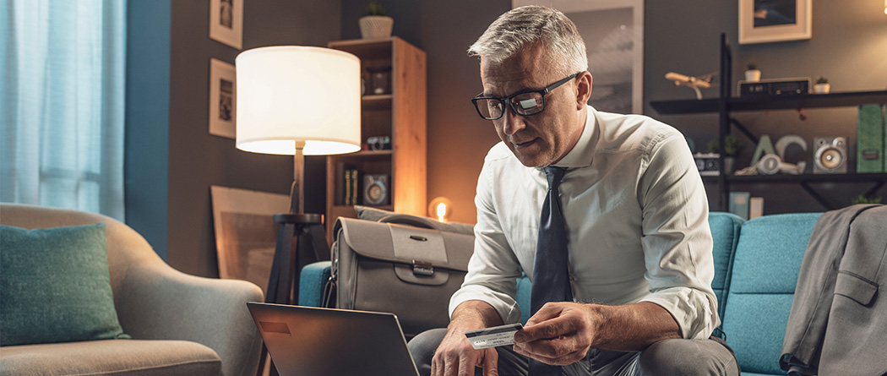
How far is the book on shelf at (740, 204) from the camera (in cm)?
361.1
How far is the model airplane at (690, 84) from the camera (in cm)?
375.2
